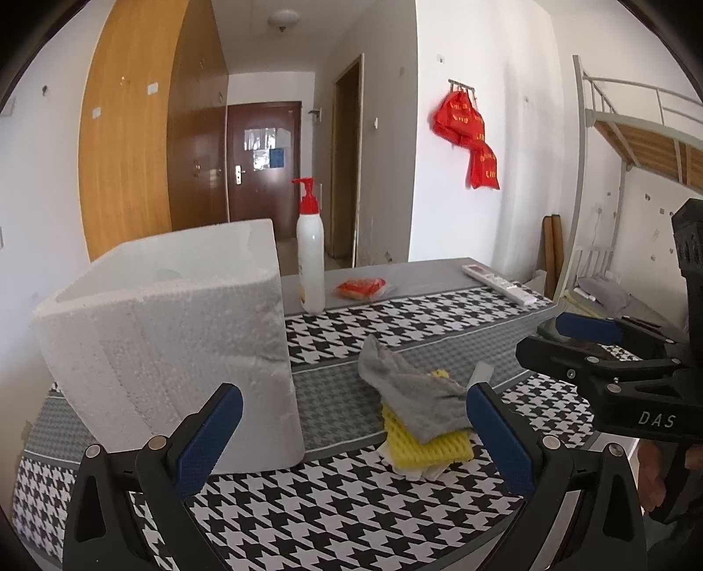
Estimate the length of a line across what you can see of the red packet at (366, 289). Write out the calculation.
Actual span ≈ 8.7 cm
Opposite edges: (334, 291), (385, 288)
Span in pixels = √((385 - 334)² + (291 - 288)²) = 51 px
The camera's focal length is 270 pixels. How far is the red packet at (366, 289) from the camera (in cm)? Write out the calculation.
Distance = focal length × actual span / span in pixels = 270 × 8.7 / 51 = 46.1 cm
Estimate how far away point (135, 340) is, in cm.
10.2
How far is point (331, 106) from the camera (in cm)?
230.8
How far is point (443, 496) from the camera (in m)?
0.162
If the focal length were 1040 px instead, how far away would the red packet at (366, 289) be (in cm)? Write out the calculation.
Distance = focal length × actual span / span in pixels = 1040 × 8.7 / 51 = 177.4 cm
